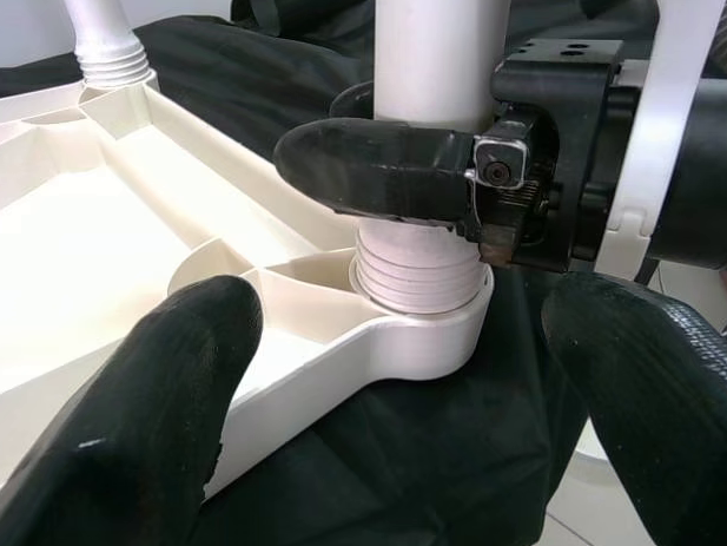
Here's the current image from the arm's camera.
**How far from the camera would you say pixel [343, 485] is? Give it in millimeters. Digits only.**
157

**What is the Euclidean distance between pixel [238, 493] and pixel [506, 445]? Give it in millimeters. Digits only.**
93

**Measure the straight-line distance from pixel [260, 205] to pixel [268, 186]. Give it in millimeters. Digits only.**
13

